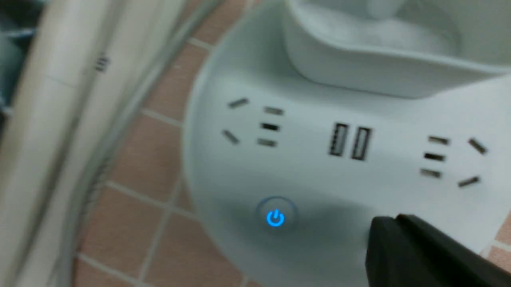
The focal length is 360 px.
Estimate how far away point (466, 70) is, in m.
0.084
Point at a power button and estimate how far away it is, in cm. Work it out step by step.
Position in the image: (277, 212)
Edges: (256, 213), (297, 213)
Size in the image = 297 - 256 = 41 px
Physical size ≈ 1.6 cm
Depth = focal length × physical size / size in the image = 360 × 1.6 / 41 = 14.0 cm
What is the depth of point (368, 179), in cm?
13.8
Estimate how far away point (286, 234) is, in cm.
14.1
